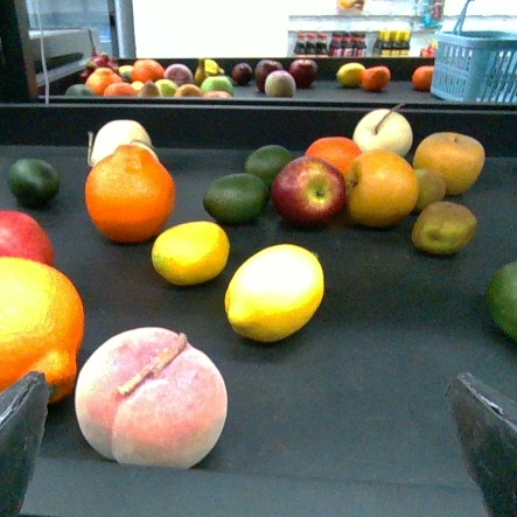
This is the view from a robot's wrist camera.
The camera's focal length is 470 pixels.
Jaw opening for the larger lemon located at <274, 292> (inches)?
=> 3.7
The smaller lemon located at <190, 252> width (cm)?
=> 7.7
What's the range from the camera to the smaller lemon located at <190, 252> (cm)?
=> 42.6
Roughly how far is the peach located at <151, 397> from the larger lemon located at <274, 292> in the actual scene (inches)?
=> 5.9
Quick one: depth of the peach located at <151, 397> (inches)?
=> 9.2
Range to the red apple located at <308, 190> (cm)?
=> 53.0
